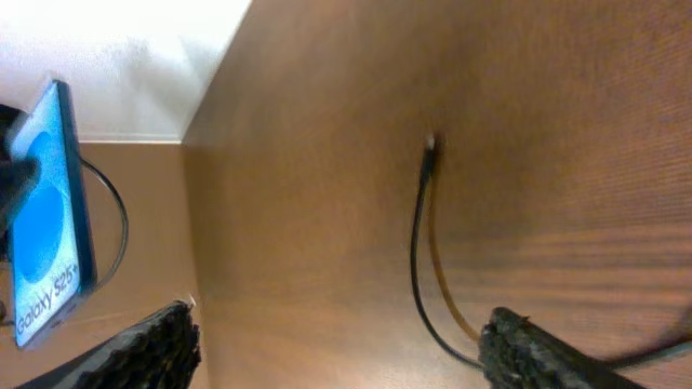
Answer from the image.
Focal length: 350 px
Approach-axis distance from fingertips to the phone at [51, 250], please.
A: 83 millimeters B: 166 millimeters C: 334 millimeters D: 41 millimeters
Answer: A
right of the claw: the phone at [51, 250]?
A: No B: Yes
Answer: A
